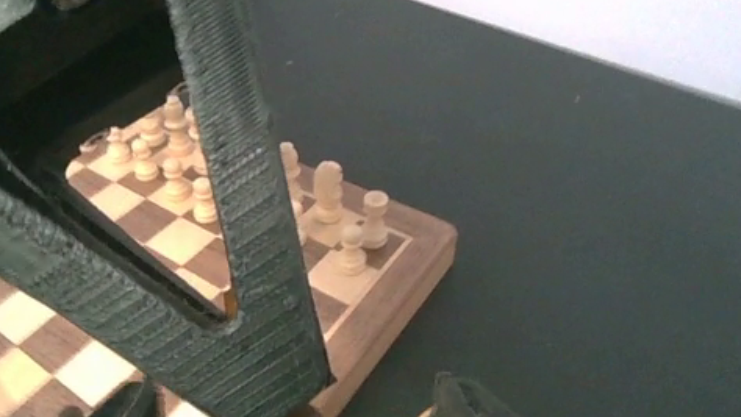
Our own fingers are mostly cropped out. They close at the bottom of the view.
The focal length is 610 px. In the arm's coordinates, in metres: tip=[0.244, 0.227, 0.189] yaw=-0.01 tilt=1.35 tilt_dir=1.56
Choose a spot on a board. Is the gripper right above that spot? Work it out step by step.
Board: pixel (0, 358)
Where the gripper would land: (299, 413)
Offset right in the picture ≈ -0.148 m
Offset up in the picture ≈ 0.131 m
Picture right, in the arm's axes = (cos(yaw), sin(yaw)) = (cos(-0.01), sin(-0.01)) = (1.000, -0.010)
Picture up, in the arm's axes = (-sin(yaw), cos(yaw)) = (0.010, 1.000)
Move = offset right × picture right + offset up × picture up = -0.148 × (1.000, -0.010) + 0.131 × (0.010, 1.000) = (-0.147, 0.132) m
New position = tip + move = (0.244, 0.227) + (-0.147, 0.132) = (0.097, 0.359) m
Length of the move = √((-0.147)² + 0.132²) = 0.198 m
Lined up (within 0.02 m)? 0.198 ≥ 0.02, so no
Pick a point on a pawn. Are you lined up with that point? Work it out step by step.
Pawn: pixel (352, 260)
Where the gripper would land: (299, 413)
Offset right in the picture ≈ 0.028 m
Offset up in the picture ≈ 0.180 m
Picture right, in the arm's axes = (cos(yaw), sin(yaw)) = (cos(-0.01), sin(-0.01)) = (1.000, -0.010)
Picture up, in the arm's axes = (-sin(yaw), cos(yaw)) = (0.010, 1.000)
Move = offset right × picture right + offset up × picture up = 0.028 × (1.000, -0.010) + 0.180 × (0.010, 1.000) = (0.030, 0.180) m
New position = tip + move = (0.244, 0.227) + (0.030, 0.180) = (0.274, 0.407) m
Length of the move = √(0.030² + 0.180²) = 0.182 m
Lined up (within 0.02 m)? 0.182 ≥ 0.02, so no
